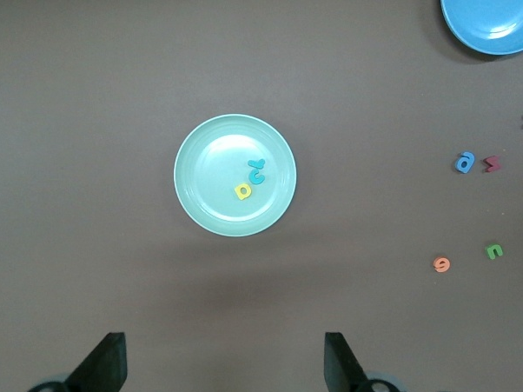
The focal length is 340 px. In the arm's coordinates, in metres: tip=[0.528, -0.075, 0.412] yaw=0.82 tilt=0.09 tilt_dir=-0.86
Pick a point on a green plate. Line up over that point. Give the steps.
Green plate: pixel (210, 147)
Where the gripper would land: (243, 205)
Error right in the image ≈ -0.052 m
Error up in the image ≈ 0.098 m
Image right, in the arm's axes = (cos(yaw), sin(yaw)) = (cos(0.82), sin(0.82)) = (0.682, 0.731)
Image up, in the arm's axes = (-sin(yaw), cos(yaw)) = (-0.731, 0.682)
Move = error right × image right + error up × image up = -0.052 × (0.682, 0.731) + 0.098 × (-0.731, 0.682) = (-0.107, 0.029) m
Target = tip + move = (0.528, -0.075) + (-0.107, 0.029) = (0.421, -0.046) m
Length of the move = √((-0.107)² + 0.029²) = 0.111 m
Lined up to begin with (within 0.02 m)? 0.111 ≥ 0.02, so no
